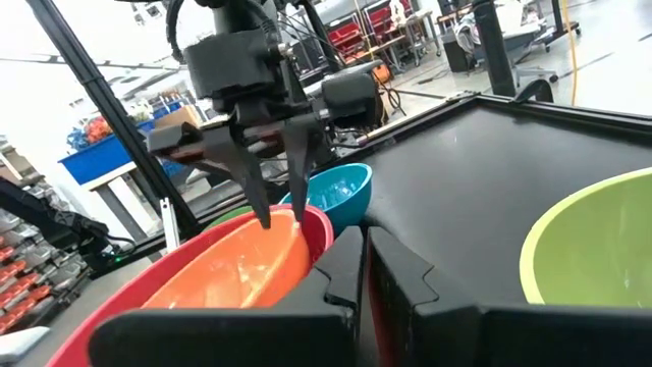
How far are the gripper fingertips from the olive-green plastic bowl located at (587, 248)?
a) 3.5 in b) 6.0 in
b) 6.0 in
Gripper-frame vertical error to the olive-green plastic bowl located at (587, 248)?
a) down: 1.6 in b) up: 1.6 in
a) down: 1.6 in
